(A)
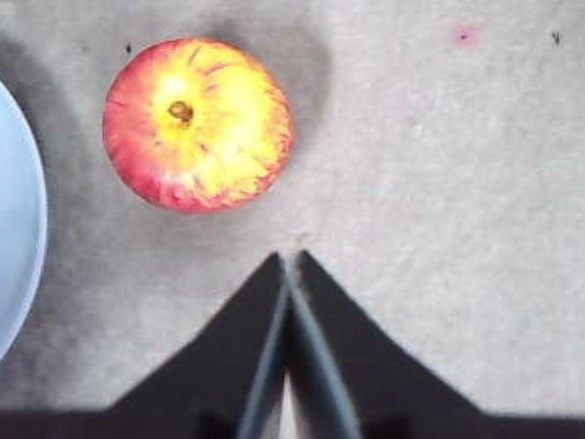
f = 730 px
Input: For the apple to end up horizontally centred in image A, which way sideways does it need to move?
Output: right
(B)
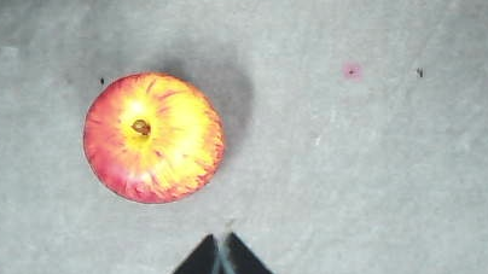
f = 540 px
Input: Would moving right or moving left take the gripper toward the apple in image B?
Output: left
